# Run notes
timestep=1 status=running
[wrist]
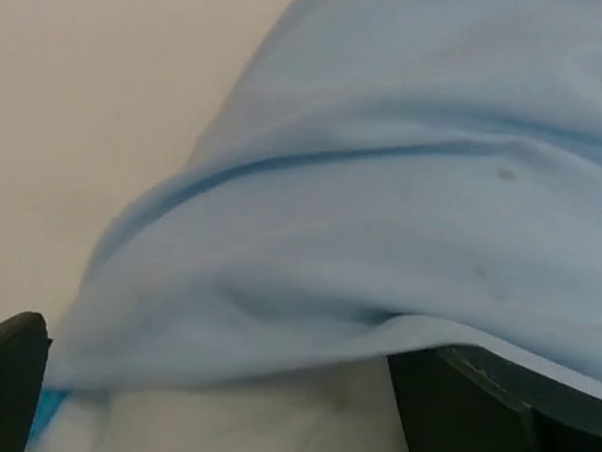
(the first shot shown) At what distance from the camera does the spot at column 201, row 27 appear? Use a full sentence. The estimated depth of the spot at column 201, row 27 from the camera is 46.3 cm.
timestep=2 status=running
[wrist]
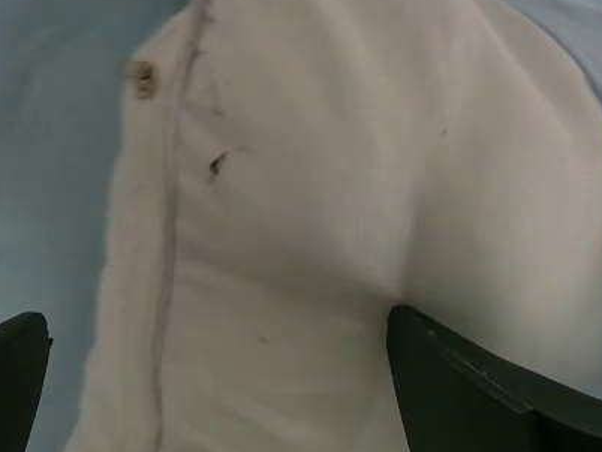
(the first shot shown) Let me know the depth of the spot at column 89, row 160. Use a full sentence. The spot at column 89, row 160 lies at roughly 40.4 cm from the camera.
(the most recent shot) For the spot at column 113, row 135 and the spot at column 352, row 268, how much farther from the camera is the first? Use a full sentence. Behind the spot at column 352, row 268, at a greater camera distance, sits the spot at column 113, row 135, by 8.5 cm.
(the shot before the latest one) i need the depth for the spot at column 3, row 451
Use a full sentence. The distance from the camera to the spot at column 3, row 451 comes out to 11.4 cm.
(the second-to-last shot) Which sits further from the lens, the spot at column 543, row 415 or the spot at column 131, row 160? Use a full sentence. For the spot at column 131, row 160 versus the spot at column 543, row 415, the deeper object is the spot at column 131, row 160.
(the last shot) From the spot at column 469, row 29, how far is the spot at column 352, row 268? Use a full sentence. The Euclidean distance from the spot at column 469, row 29 to the spot at column 352, row 268 measures 6.2 cm.
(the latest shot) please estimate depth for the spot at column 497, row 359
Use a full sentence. The range from the camera to the spot at column 497, row 359 is 10.8 cm.
